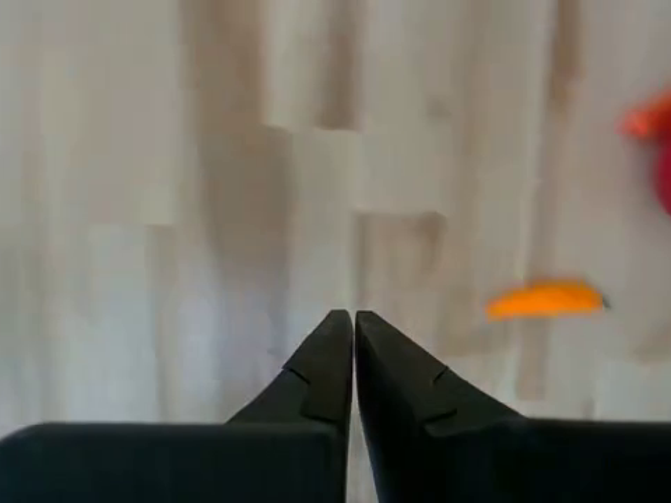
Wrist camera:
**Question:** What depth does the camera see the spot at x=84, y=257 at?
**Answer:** Approximately 21.6 cm.

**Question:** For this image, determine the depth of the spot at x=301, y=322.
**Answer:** Approximately 22.8 cm.

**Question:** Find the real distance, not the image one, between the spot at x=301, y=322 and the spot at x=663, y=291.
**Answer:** Approximately 18.5 cm.

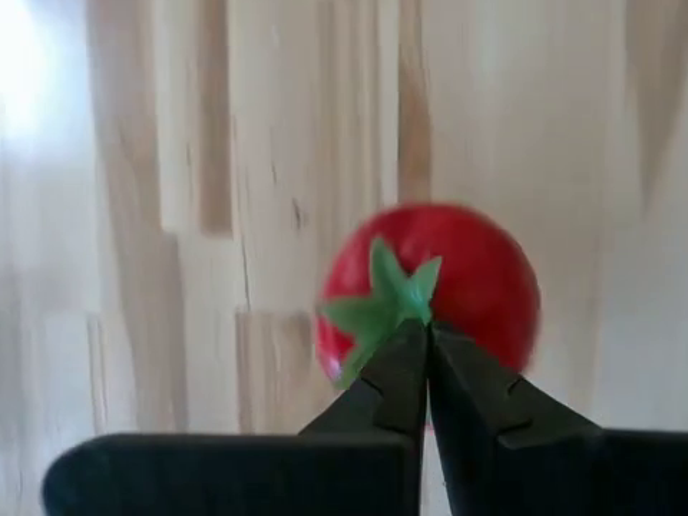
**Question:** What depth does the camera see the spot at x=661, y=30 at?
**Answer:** Approximately 17.0 cm.

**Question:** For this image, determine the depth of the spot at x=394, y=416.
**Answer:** Approximately 6.1 cm.

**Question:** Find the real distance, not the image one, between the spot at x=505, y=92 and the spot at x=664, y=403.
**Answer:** Approximately 14.7 cm.

